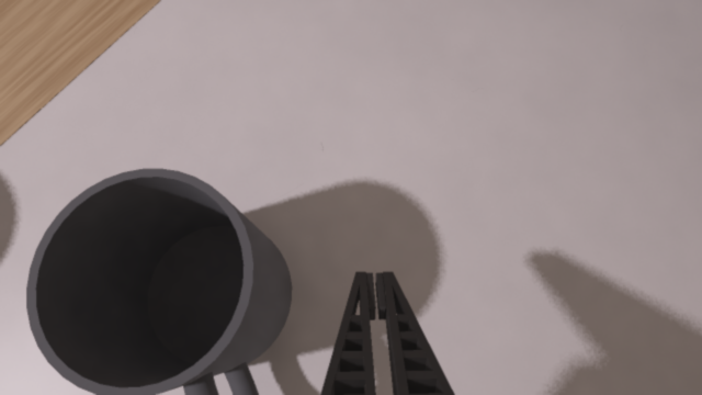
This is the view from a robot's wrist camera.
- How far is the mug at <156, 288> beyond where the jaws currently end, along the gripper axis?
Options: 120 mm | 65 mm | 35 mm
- 65 mm
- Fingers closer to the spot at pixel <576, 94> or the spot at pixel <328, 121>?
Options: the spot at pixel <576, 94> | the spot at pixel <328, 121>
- the spot at pixel <328, 121>
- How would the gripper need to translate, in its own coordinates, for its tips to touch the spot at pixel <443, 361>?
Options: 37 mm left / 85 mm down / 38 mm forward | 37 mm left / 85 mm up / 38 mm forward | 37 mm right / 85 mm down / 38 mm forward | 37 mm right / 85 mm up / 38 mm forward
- 37 mm right / 85 mm down / 38 mm forward
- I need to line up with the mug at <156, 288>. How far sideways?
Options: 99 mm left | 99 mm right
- 99 mm left
